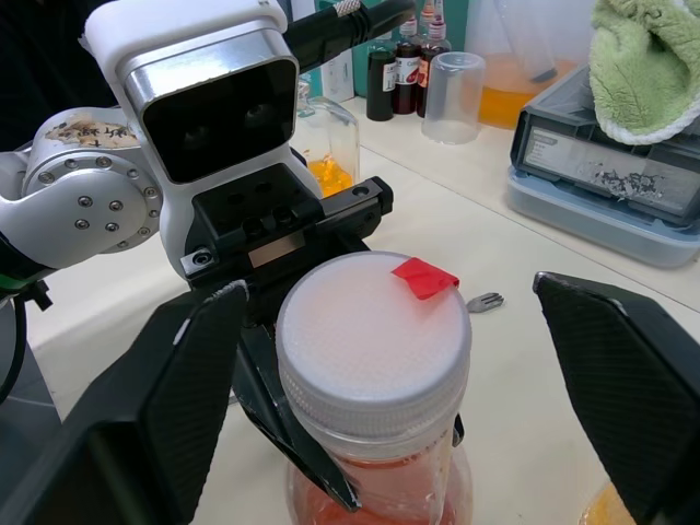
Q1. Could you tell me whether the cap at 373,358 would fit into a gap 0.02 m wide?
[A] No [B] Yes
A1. A

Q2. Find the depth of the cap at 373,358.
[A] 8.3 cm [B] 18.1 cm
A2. A

